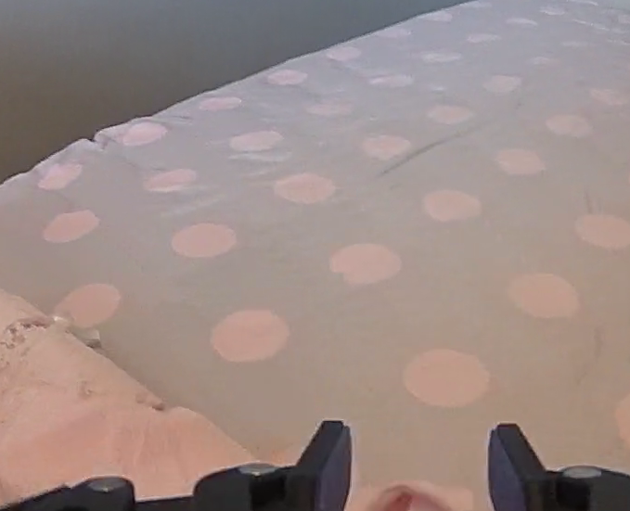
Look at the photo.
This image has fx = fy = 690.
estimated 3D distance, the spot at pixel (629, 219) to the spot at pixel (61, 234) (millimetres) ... 682
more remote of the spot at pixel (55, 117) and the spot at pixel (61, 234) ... spot at pixel (55, 117)
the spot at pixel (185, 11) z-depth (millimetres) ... 1950
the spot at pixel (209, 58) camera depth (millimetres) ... 2090
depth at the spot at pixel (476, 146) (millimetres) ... 918
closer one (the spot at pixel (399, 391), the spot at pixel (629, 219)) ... spot at pixel (399, 391)
